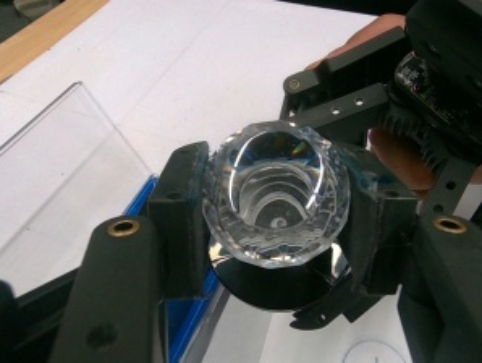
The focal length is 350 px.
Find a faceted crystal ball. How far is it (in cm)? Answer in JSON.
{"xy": [275, 185], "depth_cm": 9.8}
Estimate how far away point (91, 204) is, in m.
0.27
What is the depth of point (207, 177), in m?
0.10
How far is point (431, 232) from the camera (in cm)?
7.3
